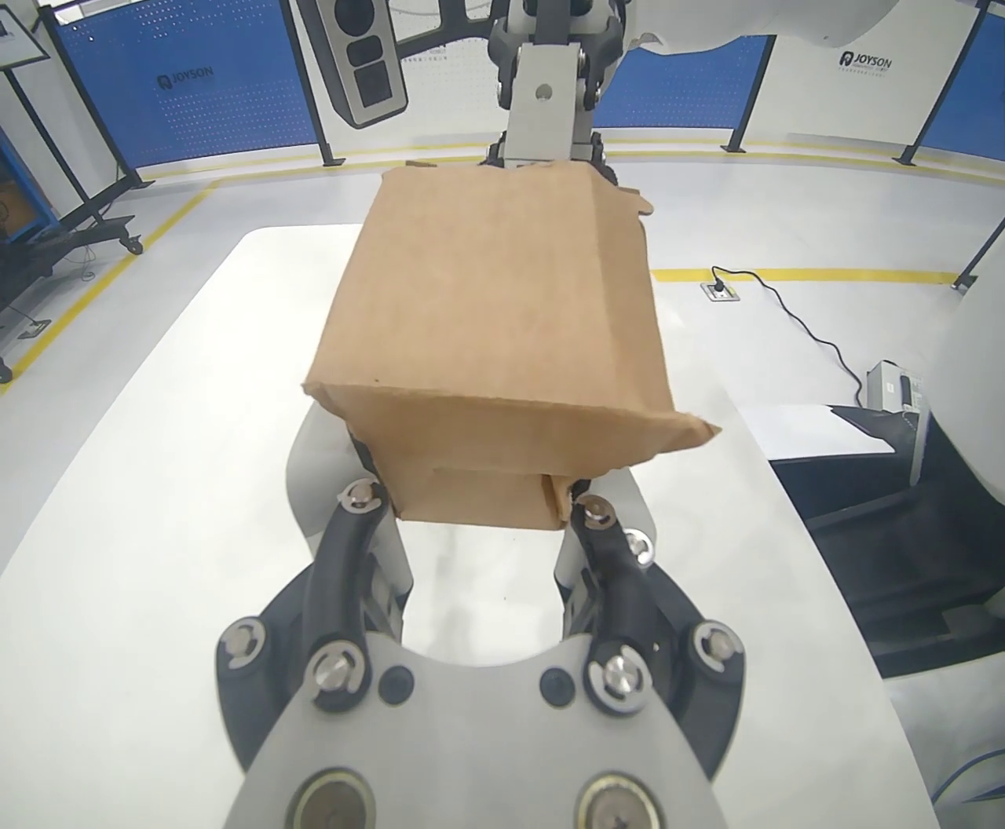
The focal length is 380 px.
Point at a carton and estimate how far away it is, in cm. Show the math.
Position in the image: (487, 314)
Edges: (315, 399), (653, 294)
Span in pixels = √((653 − 315)² + (399 − 294)²) = 354 px
Physical span ≈ 7.6 cm
Distance = focal length × physical span ÷ span in pixels = 380 × 7.6 ÷ 354 = 8.2 cm
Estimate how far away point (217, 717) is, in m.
0.20
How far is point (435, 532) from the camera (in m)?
0.27
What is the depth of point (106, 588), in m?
0.24
